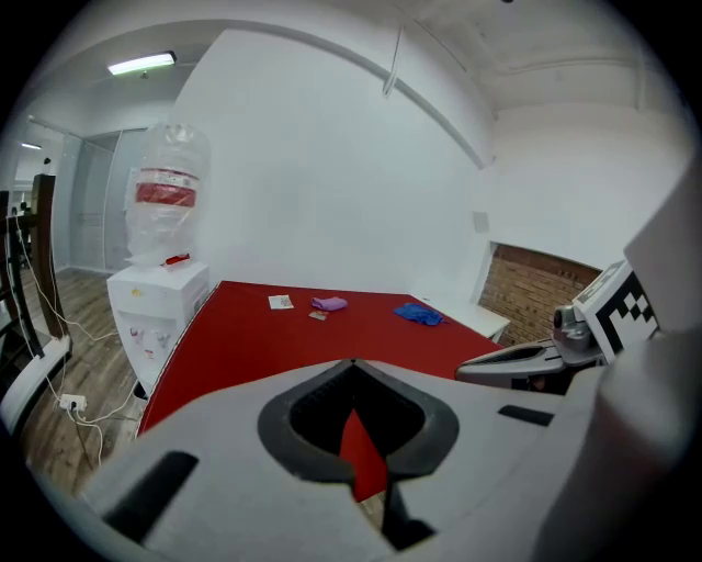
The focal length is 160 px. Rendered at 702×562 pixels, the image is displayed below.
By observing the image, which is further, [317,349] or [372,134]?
[372,134]

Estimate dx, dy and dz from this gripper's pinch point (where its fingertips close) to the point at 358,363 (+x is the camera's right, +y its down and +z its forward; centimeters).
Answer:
(-0.3, 0.1, -0.9)

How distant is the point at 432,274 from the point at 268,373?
1313 millimetres

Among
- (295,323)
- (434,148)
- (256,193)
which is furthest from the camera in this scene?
(434,148)

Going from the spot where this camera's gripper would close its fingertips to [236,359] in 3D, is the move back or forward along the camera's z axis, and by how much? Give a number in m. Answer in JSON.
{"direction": "forward", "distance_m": 0.198}

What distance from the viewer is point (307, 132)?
0.61 metres

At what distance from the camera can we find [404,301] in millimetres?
1030

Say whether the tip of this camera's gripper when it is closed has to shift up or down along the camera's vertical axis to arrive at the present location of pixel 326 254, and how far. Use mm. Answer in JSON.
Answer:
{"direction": "up", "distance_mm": 191}

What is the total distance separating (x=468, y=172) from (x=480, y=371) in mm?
1745

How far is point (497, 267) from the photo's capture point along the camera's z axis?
4.680ft

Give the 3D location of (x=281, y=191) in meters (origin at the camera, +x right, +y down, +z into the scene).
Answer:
(-0.313, -0.402, 0.664)

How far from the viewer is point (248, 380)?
0.27 metres

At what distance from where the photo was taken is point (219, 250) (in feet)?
2.05

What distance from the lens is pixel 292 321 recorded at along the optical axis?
529 mm

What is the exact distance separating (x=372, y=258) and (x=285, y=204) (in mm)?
557

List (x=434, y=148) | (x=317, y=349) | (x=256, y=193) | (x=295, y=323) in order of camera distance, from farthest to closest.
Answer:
(x=434, y=148) > (x=256, y=193) > (x=295, y=323) > (x=317, y=349)

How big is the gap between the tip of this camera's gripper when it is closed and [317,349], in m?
0.36

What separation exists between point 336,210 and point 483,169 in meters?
1.64

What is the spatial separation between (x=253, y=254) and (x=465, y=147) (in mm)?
1840

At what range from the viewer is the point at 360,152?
74.7 centimetres

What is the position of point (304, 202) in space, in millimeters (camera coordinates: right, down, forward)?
(-219, -368, 724)

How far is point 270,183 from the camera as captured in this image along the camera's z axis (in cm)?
63.2

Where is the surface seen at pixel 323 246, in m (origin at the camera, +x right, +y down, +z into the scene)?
(-0.142, -0.174, 0.829)

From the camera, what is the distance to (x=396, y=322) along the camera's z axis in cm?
71.0

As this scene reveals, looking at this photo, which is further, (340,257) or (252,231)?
(340,257)

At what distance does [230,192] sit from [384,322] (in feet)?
2.84

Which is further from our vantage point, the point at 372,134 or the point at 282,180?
the point at 372,134
